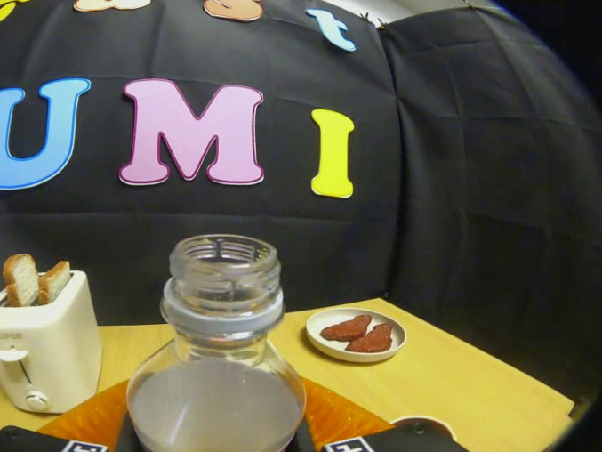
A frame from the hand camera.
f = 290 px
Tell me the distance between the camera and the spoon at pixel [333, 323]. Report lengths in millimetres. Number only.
Not visible.

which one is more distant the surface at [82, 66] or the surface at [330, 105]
surface at [330, 105]

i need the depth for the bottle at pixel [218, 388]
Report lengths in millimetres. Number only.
75

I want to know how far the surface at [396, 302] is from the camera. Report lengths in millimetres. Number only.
1107

